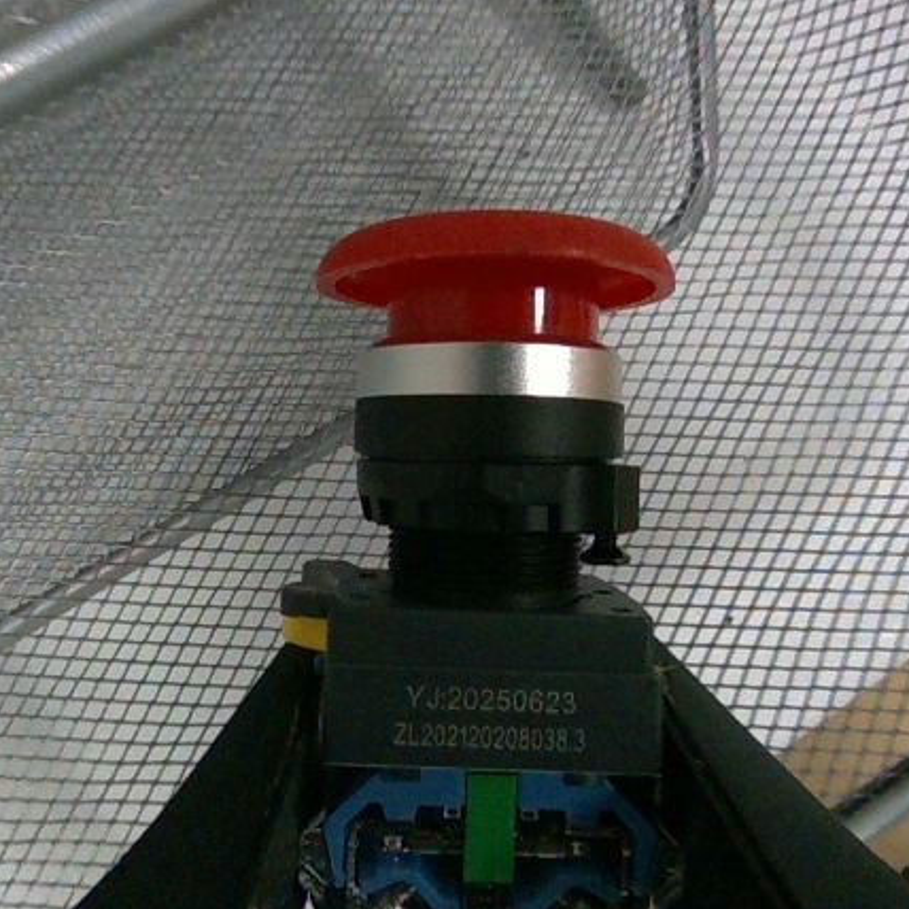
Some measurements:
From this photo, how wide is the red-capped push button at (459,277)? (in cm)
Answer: roughly 1.2 cm
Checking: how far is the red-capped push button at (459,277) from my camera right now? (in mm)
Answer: roughly 80 mm
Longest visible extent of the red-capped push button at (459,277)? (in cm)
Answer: roughly 3.4 cm
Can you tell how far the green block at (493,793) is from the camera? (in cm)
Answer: roughly 7.7 cm
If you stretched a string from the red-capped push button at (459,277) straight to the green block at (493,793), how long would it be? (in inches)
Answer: roughly 1.9 in
